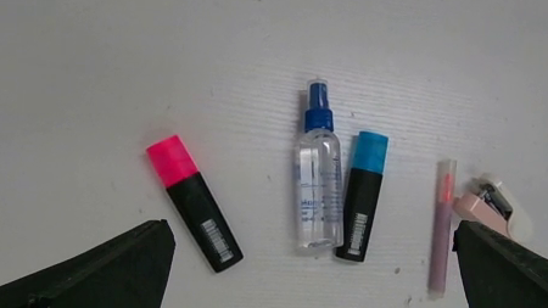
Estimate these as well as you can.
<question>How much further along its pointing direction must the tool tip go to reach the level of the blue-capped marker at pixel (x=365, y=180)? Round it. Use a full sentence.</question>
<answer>The approach depth from the fingertips to the blue-capped marker at pixel (x=365, y=180) is about 16 centimetres.</answer>
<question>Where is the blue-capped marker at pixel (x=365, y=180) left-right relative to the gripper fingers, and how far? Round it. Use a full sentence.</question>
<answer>For the fingers to line up with the blue-capped marker at pixel (x=365, y=180), the hand should shift 3 centimetres to the right.</answer>
